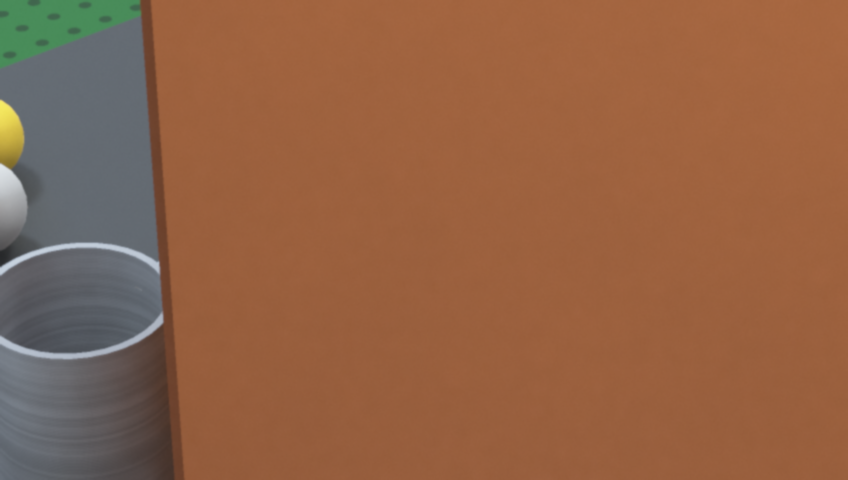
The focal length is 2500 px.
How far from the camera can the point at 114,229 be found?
111.6 centimetres

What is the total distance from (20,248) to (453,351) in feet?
1.623

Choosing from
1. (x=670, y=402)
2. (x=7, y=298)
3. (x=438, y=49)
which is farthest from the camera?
(x=7, y=298)

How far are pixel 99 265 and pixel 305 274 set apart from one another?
1.064 feet

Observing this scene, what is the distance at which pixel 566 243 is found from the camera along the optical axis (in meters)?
0.626

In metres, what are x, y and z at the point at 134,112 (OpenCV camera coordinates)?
(-0.139, -0.061, 1.198)

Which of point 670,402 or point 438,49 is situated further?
point 670,402

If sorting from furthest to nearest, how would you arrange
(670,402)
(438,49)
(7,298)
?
(7,298)
(670,402)
(438,49)

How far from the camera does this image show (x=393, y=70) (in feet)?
1.962

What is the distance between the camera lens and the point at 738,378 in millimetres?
649

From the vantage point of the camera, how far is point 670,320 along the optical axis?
25.15 inches

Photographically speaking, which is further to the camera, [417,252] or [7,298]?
[7,298]

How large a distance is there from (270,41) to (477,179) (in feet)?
0.207

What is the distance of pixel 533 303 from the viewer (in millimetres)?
636

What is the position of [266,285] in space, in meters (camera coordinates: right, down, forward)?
(-0.040, 0.012, 0.634)

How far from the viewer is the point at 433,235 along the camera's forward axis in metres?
0.625

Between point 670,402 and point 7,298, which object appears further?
point 7,298

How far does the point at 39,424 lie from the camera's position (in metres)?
0.901

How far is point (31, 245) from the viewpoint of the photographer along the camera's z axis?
110.5cm

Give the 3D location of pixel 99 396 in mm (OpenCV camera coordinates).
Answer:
(-116, 56, 894)

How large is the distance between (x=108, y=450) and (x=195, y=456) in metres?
0.248

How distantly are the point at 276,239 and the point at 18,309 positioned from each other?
0.336 meters

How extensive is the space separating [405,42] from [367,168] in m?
0.037
